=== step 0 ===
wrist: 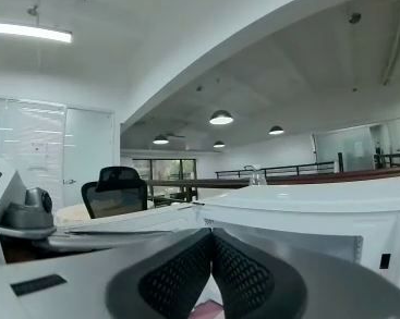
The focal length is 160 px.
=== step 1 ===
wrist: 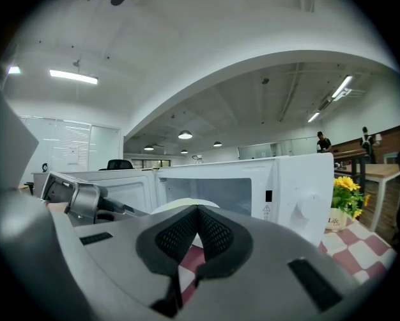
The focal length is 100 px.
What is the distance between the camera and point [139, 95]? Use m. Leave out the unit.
2.20

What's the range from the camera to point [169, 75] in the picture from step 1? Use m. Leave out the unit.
1.47

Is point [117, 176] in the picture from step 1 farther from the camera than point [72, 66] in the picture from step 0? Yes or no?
No

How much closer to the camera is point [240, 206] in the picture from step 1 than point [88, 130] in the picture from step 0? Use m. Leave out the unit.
2.22

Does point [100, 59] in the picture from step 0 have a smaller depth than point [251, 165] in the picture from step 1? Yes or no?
No

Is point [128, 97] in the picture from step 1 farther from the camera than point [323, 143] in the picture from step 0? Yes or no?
No

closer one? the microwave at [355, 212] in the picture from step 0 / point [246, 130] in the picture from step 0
microwave at [355, 212] in the picture from step 0

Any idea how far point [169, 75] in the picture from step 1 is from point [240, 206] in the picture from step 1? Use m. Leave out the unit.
2.27

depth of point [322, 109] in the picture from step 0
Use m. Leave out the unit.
4.12

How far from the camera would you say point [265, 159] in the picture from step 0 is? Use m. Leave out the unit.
5.57

